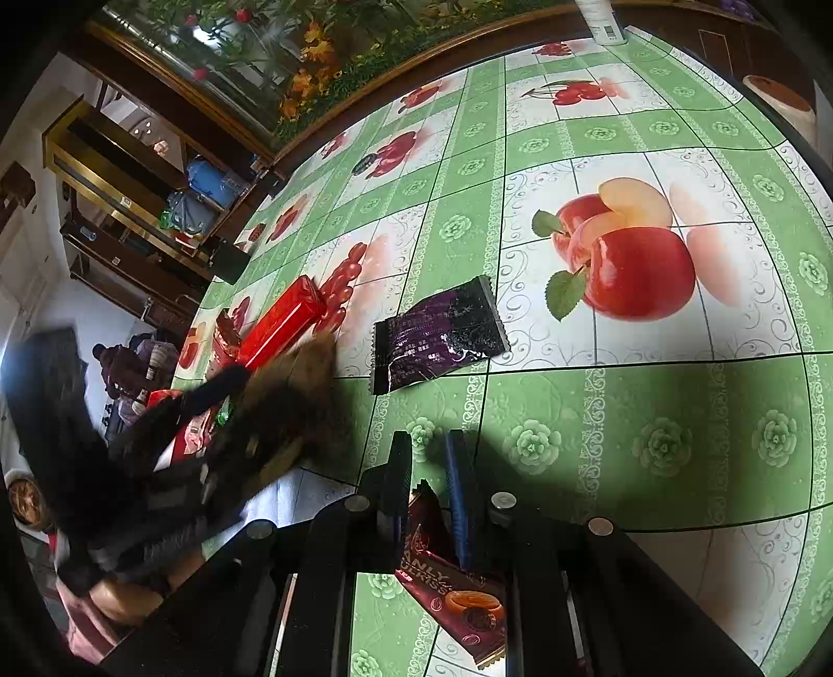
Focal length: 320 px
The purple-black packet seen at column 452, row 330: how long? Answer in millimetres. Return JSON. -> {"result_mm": 62}
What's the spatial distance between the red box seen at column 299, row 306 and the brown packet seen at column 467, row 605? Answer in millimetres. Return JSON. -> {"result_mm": 210}
